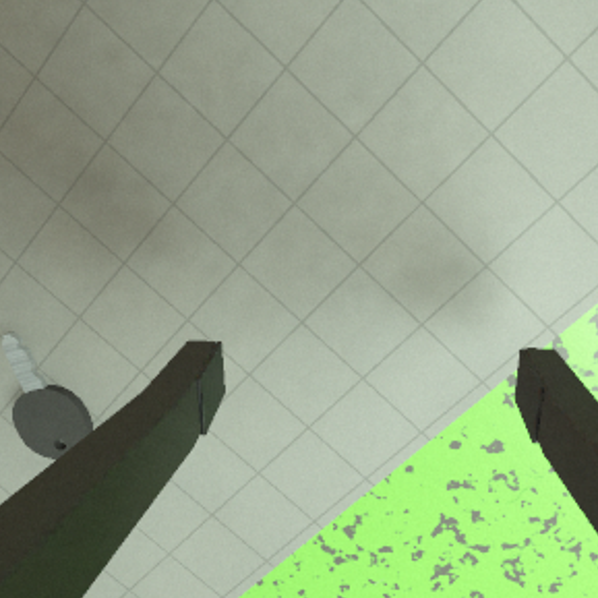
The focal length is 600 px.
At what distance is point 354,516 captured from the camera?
0.186 metres

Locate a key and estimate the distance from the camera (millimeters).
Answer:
[44, 406], 194 millimeters

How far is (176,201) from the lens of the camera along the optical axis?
0.542 feet

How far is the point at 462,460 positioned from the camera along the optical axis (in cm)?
17.2

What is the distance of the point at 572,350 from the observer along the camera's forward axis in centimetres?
15.4

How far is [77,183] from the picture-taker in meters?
0.170

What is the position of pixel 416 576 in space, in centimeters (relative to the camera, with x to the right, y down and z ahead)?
(3.8, 8.8, 18.9)

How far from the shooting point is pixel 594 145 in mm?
136

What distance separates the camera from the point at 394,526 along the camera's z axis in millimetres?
184

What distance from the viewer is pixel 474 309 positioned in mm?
156

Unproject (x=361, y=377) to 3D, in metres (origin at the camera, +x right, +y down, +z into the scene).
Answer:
(0.018, 0.022, 0.170)
